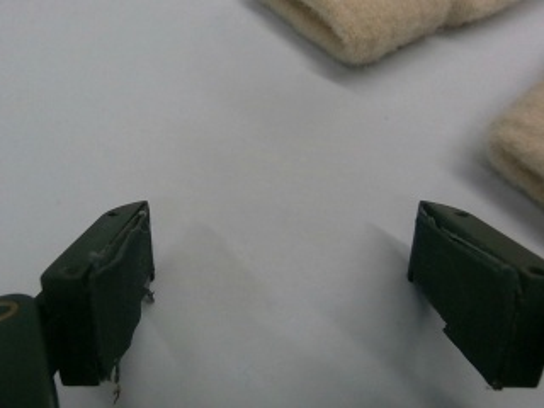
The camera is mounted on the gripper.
Question: Could you estimate how far the gloves @ (368, 31) is from the camera, in centimetres? Just the number.
Answer: 13.6

Question: So how far away from us is the spot at (504, 349) in this picture, in centimetres? Just the number.
Answer: 6.4

Question: Judging by depth only, is the spot at (63, 327) nearer to the viewer than the spot at (252, 364)? Reply YES or NO.
Answer: YES.

